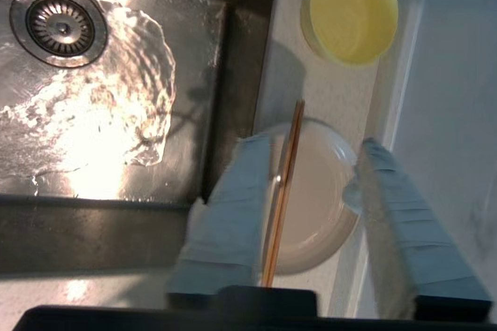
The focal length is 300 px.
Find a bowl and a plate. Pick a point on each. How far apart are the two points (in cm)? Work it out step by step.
Bowl: pixel (351, 24), depth ≈ 38.8 cm
Plate: pixel (312, 200), depth ≈ 40.2 cm
Gap in the image plane ≈ 23.3 cm
Depth gap = 40.2 - 38.8 = 1.4 cm
Straight-line distance = √(gap in the image plane² + depth gap²) = √(23.3² + 1.4²) = 23.3 cm
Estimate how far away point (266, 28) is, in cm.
37.1
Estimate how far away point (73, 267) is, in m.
0.353
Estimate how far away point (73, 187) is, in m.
0.490
